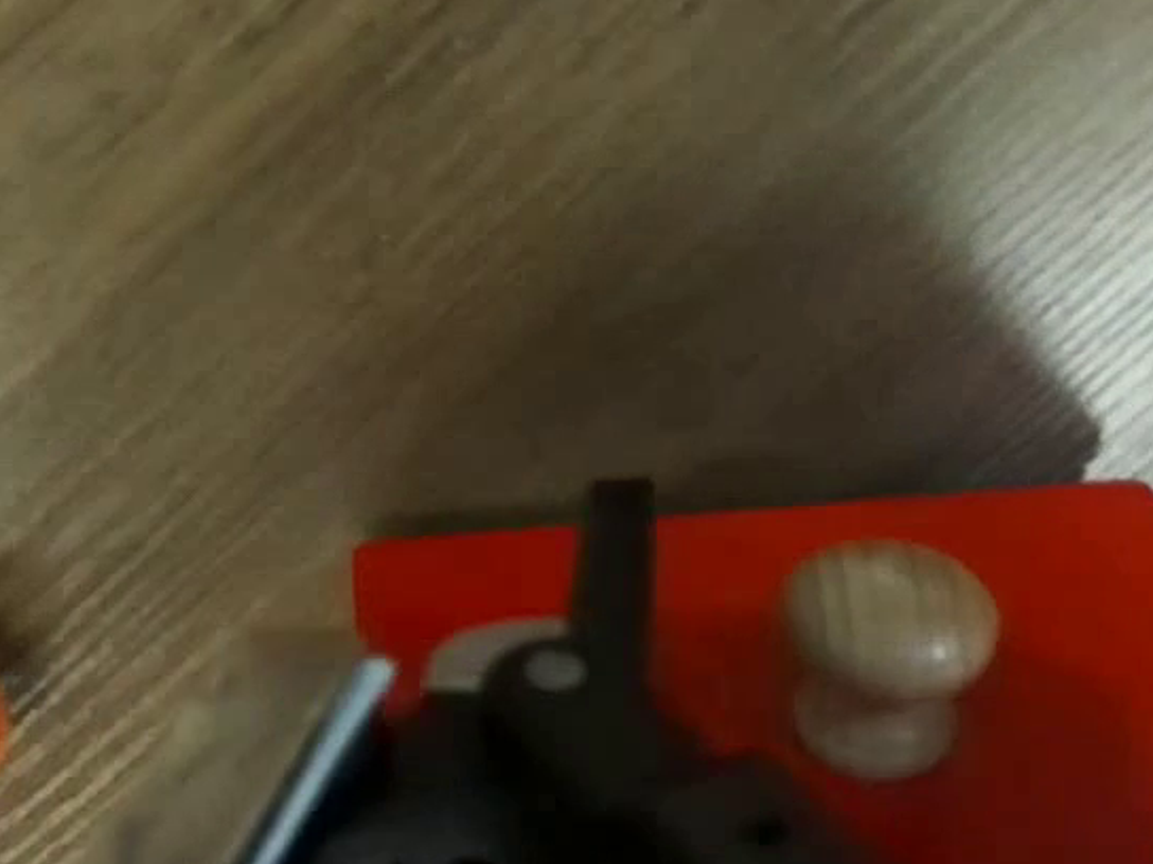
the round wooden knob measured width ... 2 centimeters.
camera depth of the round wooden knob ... 17 centimeters.
